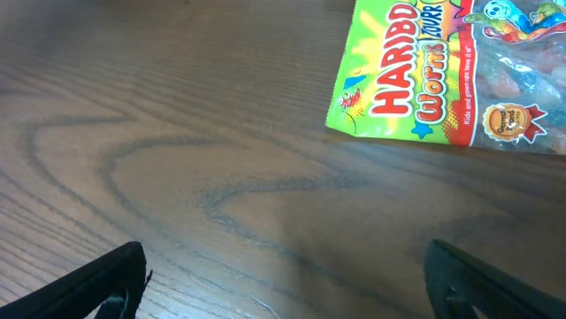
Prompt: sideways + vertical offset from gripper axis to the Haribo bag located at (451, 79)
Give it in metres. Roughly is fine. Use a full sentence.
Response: Pointing the fingers straight at the Haribo bag located at (451, 79) calls for a shift of 0.11m to the right and 0.04m up.

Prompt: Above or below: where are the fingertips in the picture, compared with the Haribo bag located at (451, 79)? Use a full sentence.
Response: The fingertips appear below the Haribo bag located at (451, 79) in the picture.

